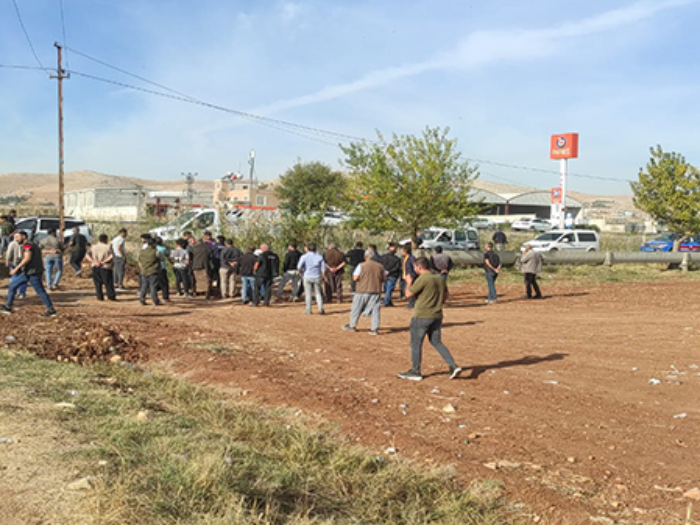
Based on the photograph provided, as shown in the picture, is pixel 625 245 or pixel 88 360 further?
pixel 625 245

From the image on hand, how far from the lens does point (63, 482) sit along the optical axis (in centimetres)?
501

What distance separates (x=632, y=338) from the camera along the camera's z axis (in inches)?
498

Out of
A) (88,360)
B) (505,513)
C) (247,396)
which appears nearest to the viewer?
(505,513)

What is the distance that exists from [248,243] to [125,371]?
1287 cm

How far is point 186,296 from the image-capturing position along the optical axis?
18.6 meters

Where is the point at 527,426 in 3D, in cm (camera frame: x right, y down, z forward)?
(189, 174, 746)

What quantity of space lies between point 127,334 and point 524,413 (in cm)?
695

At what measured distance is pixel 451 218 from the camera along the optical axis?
26313mm

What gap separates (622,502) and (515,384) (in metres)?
3.53

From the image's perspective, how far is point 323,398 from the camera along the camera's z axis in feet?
27.2

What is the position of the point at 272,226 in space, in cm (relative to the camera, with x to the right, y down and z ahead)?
(-260, -120, 2361)

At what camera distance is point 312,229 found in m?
23.2

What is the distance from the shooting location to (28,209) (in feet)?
185

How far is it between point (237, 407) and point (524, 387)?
369 cm

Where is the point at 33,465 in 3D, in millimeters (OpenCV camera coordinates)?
(-2361, 1513, 5301)

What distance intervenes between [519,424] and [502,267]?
18.6 m

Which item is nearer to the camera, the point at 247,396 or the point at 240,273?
the point at 247,396

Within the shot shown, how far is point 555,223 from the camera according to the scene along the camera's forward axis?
46572 mm

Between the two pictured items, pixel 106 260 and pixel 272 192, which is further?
pixel 272 192

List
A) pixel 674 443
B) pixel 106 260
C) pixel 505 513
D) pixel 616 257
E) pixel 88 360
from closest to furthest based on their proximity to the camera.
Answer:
pixel 505 513 → pixel 674 443 → pixel 88 360 → pixel 106 260 → pixel 616 257

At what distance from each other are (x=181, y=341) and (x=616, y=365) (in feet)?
22.1

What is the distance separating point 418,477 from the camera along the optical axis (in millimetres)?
5959
